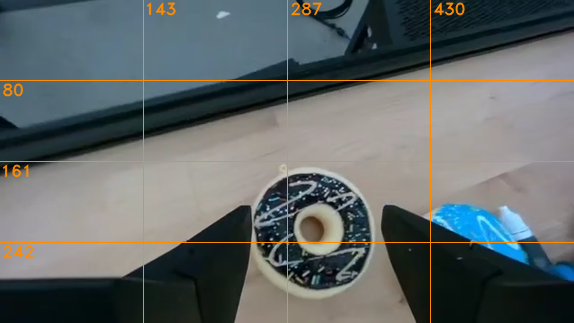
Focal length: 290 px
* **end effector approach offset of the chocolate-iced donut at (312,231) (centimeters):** 6.4
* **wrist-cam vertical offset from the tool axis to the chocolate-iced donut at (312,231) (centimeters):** down: 4.8
